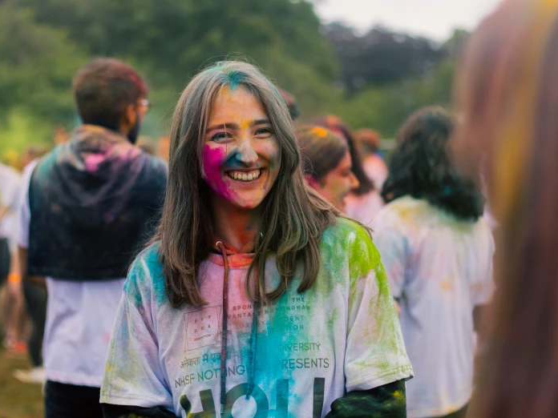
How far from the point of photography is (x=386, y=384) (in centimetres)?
192

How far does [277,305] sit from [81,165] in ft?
5.60

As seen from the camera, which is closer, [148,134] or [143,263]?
[143,263]

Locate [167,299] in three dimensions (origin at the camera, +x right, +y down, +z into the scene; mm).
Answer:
(-323, 265, 2049)

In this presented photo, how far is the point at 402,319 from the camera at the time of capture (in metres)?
3.26

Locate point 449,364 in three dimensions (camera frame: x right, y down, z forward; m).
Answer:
(0.77, 0.70, 3.15)

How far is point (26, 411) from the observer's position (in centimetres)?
589

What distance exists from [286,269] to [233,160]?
37cm

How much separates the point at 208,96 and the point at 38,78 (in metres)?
26.9

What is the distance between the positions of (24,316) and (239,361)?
20.6 ft

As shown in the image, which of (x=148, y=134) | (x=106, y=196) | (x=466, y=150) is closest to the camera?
(x=466, y=150)

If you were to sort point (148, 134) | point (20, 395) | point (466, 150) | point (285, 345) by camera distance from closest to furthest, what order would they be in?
point (466, 150) < point (285, 345) < point (20, 395) < point (148, 134)

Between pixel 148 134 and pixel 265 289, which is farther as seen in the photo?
pixel 148 134

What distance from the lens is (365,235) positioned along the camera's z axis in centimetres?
210

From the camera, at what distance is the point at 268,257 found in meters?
2.08

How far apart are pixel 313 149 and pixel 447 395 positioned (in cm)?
128

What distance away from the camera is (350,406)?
1.88 metres

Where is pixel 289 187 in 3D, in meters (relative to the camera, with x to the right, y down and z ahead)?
(0.03, -0.07, 2.16)

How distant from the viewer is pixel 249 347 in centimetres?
198

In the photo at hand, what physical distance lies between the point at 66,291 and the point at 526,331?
2.77 meters

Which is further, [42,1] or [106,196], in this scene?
[42,1]

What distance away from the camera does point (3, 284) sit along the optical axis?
8.99 metres

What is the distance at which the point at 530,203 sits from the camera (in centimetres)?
92
